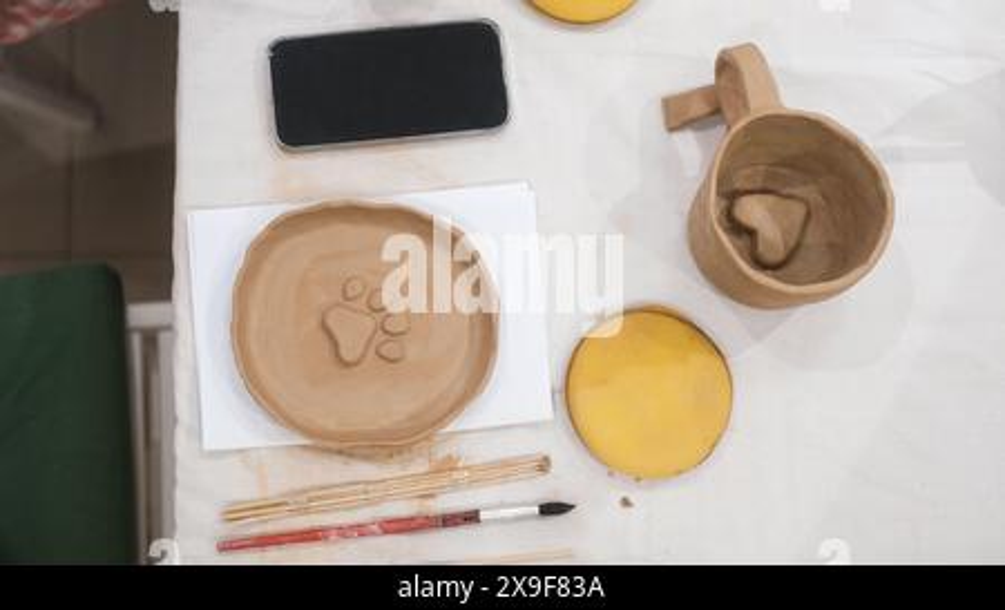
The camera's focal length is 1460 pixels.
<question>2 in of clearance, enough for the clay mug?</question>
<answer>No</answer>
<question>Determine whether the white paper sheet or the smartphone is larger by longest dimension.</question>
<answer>white paper sheet</answer>
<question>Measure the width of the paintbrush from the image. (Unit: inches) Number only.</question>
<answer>0.3</answer>
